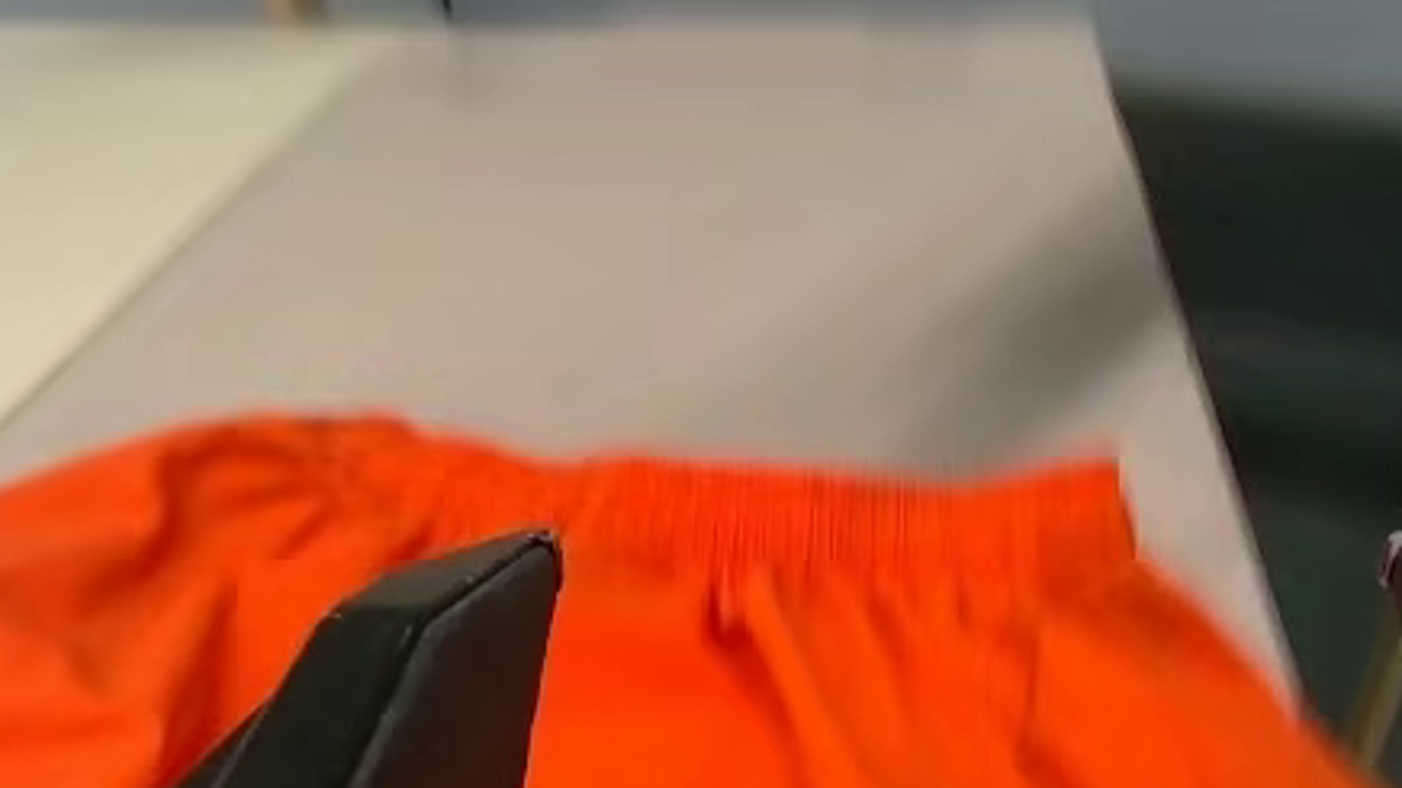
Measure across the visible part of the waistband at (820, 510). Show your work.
Actual size ~ 19.5 cm
Endpoints: (369, 487), (1130, 527)
Size in pixels = sqrt((1130 - 369)**2 + (527 - 487)**2) = 762 px
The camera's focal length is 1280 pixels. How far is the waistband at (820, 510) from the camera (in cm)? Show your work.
Distance from the camera = focal length * actual size / size in pixels = 1280 * 19.5 / 762 = 32.8 cm
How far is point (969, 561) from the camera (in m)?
0.305
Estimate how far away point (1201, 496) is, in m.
0.352
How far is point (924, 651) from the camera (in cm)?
28.0
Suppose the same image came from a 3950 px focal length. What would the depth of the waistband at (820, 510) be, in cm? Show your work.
Distance from the camera = focal length * actual size / size in pixels = 3950 * 19.5 / 762 = 101.1 cm
